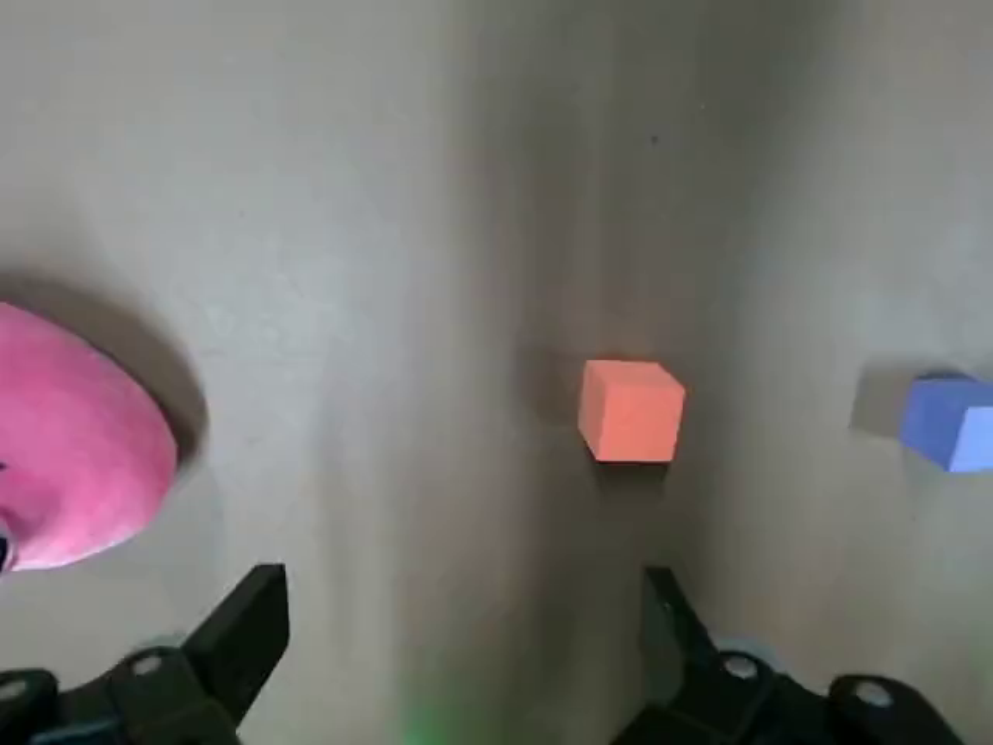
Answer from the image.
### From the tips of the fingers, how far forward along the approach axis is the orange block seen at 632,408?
28.6 cm along the approach axis.

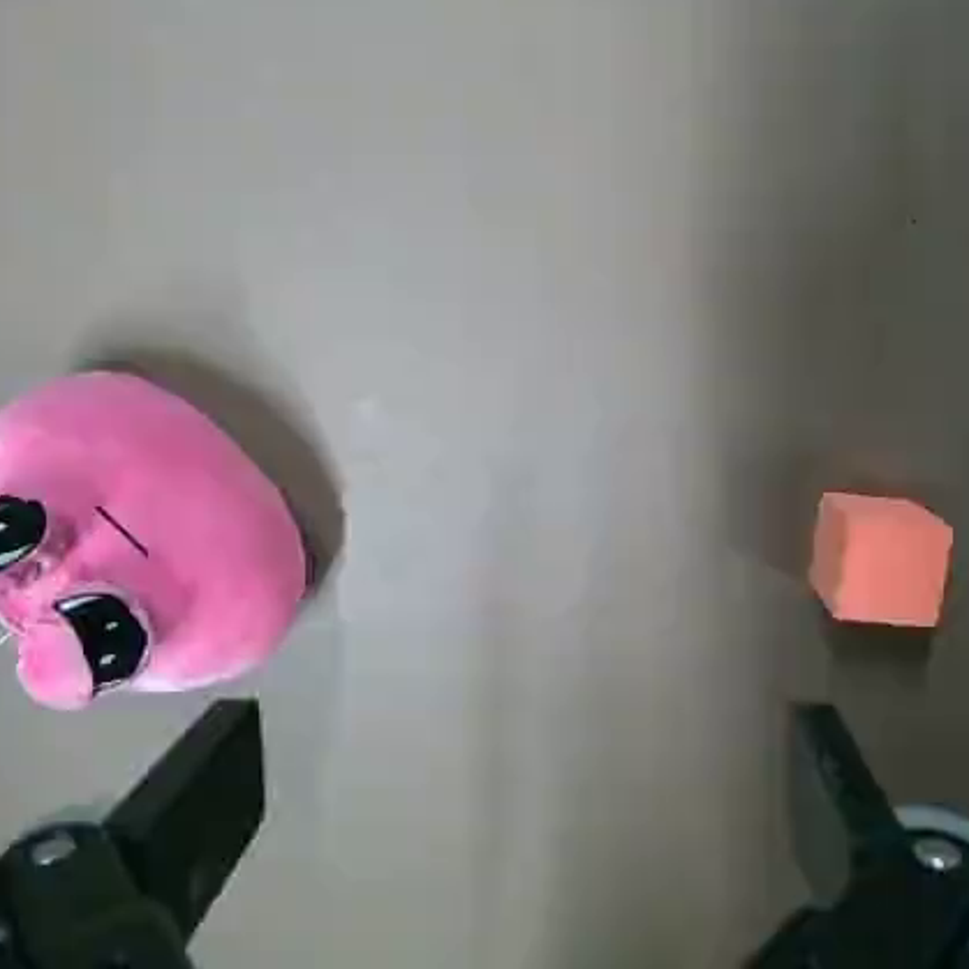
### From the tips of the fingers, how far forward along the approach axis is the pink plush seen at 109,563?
26.8 cm along the approach axis.

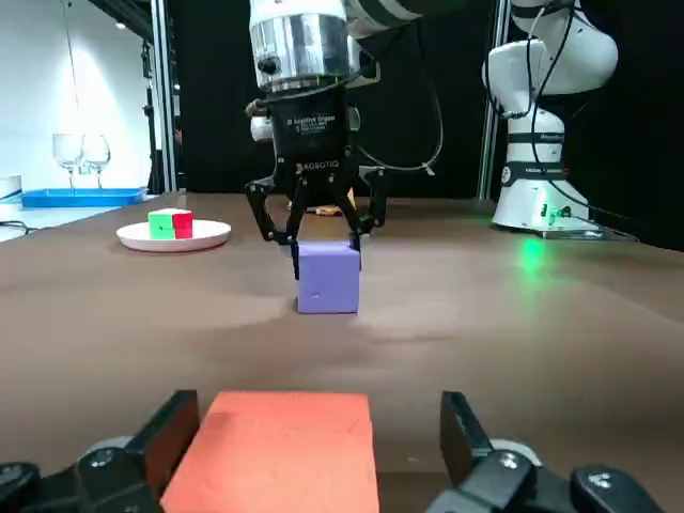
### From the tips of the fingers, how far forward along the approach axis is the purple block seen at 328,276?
24.9 cm along the approach axis.

